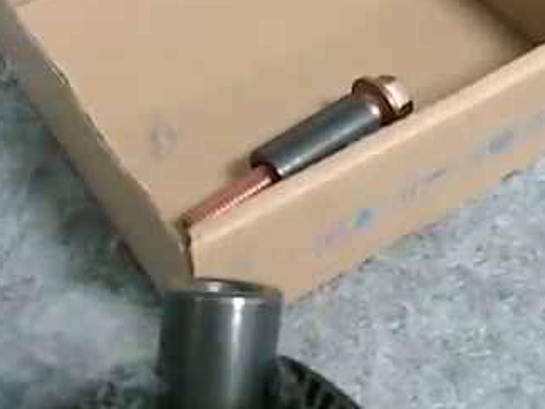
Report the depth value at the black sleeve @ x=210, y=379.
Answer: 0.118 metres
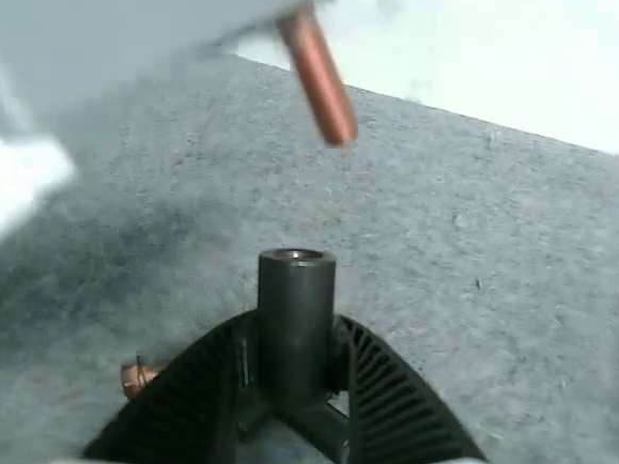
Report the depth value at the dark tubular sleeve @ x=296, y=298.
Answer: 0.115 metres
